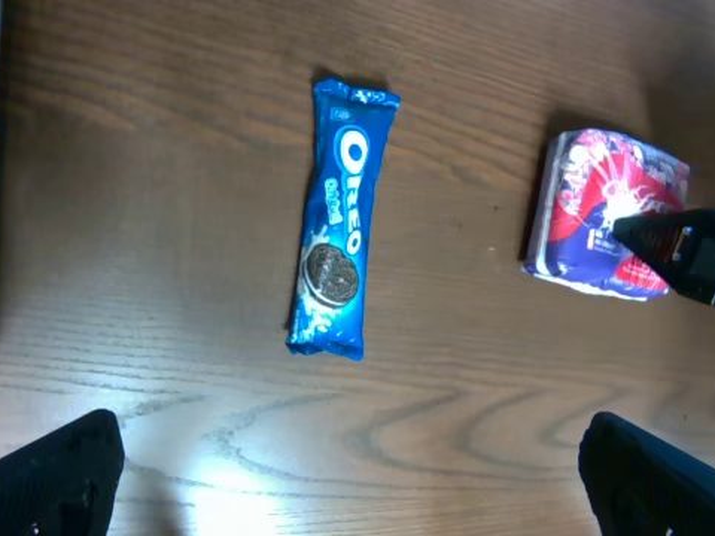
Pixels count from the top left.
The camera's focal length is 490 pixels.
the Oreo packet near (355, 110) gripper-relative location = 0.5 cm right, 2.2 cm up, 28.6 cm forward
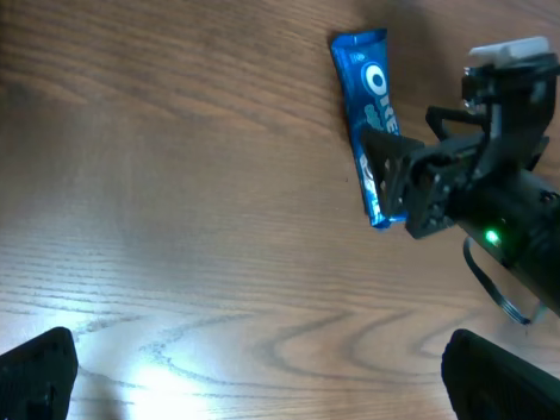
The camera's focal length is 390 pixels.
the Oreo packet gripper-relative location = 9.9 cm right, 5.2 cm up, 34.0 cm forward
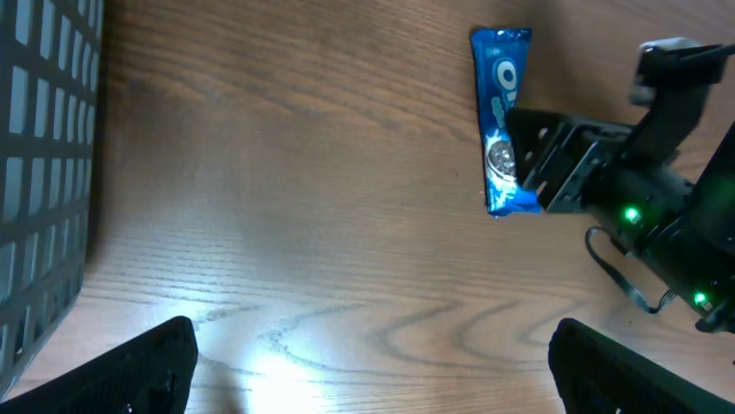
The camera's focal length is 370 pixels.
the Oreo packet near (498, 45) gripper-relative location = 13.6 cm right, 5.4 cm up, 35.8 cm forward
